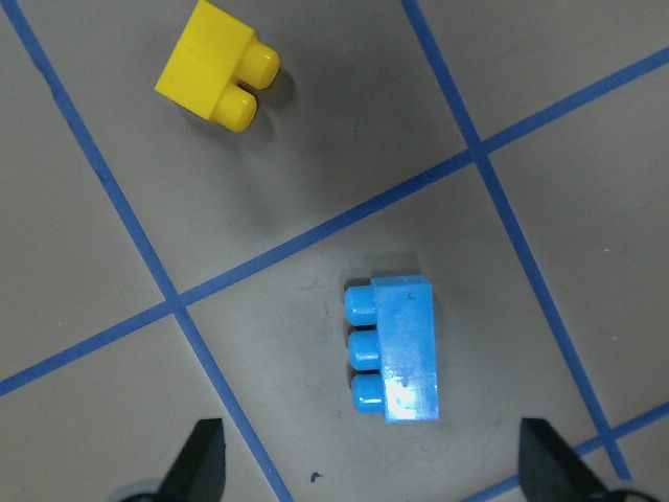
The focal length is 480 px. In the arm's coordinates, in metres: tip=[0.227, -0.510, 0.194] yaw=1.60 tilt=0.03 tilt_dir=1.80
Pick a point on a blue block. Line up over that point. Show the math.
Blue block: pixel (395, 356)
Spot straight below the gripper: (350, 311)
Error right in the picture ≈ 0.029 m
Error up in the picture ≈ -0.030 m
Picture right, in the arm's axes = (cos(yaw), sin(yaw)) = (cos(1.60), sin(1.60)) = (-0.029, 1.000)
Picture up, in the arm's axes = (-sin(yaw), cos(yaw)) = (-1.000, -0.029)
Move = error right × picture right + error up × picture up = 0.029 × (-0.029, 1.000) + (-0.030) × (-1.000, -0.029) = (0.029, 0.030) m
Goal = tip + move = (0.227, -0.510) + (0.029, 0.030) = (0.256, -0.480) m
Distance to move = √(0.029² + 0.030²) = 0.042 m
Lined up to begin with (within 0.02 m)? 0.042 ≥ 0.02, so no
